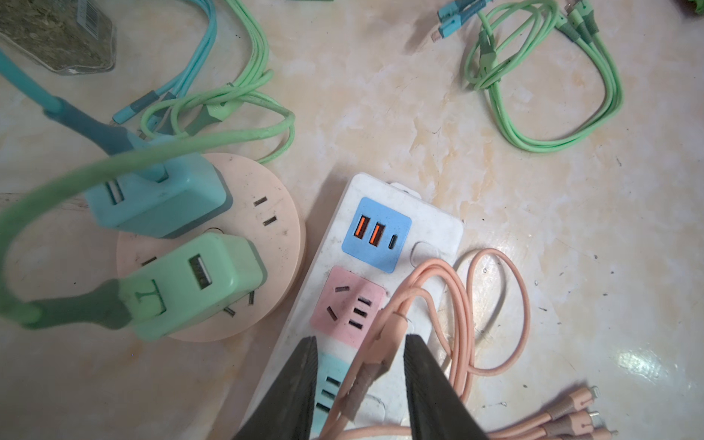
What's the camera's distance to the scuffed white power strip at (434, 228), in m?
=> 0.153 m
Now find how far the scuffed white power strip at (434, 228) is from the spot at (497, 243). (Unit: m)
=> 0.067 m
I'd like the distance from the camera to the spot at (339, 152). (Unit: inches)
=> 7.4 in
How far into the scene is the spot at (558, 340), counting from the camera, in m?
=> 0.178 m
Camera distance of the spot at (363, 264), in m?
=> 0.148 m
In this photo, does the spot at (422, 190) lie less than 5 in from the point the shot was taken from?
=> no
